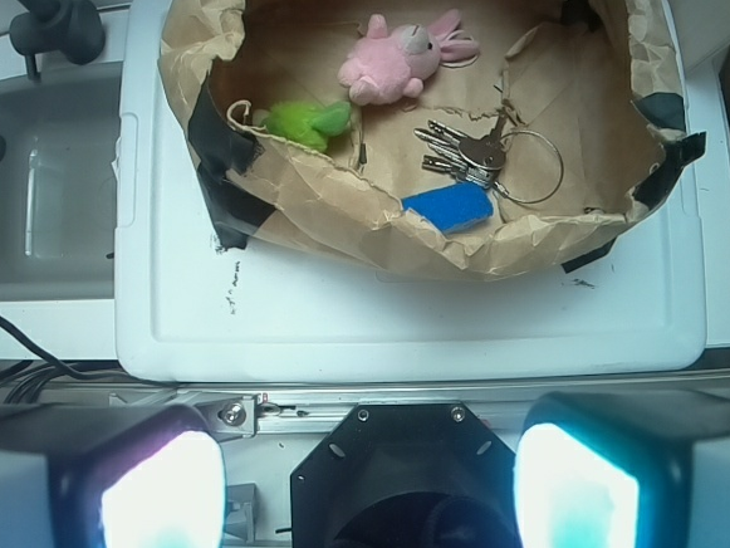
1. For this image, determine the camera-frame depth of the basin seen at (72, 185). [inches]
Approx. 14.4 in
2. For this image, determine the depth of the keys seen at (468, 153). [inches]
Approx. 11.3 in
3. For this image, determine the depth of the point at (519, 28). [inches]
Approx. 11.7 in
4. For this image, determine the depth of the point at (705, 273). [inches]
Approx. 11.3 in
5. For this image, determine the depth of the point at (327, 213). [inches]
Approx. 6.6 in
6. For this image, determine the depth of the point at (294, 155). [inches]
Approx. 6.4 in
